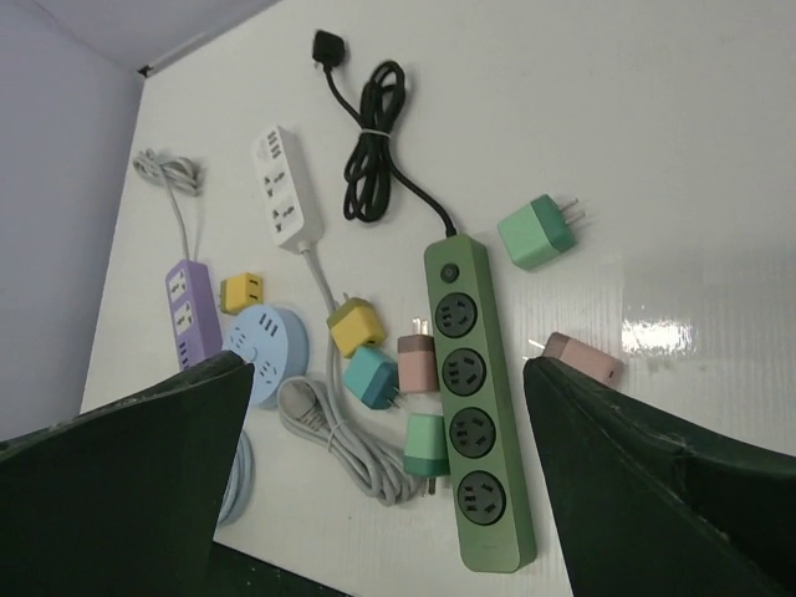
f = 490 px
Suppose you tipped the photo onto its side so its top edge faced right. Which of the green plug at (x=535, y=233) or the green power strip would sit nearer the left edge?
Answer:
The green power strip.
Scanning upward from the bottom edge of the image, which of the green plug or the green power strip do you hit first?
Answer:
The green power strip.
Which side border of the image, left or right, has less space between it and the green plug?
Answer:
Right.
Which direction, right or left, do you sweep the green plug to get it closer to the gripper, as the camera sees it?
Answer:
Left.
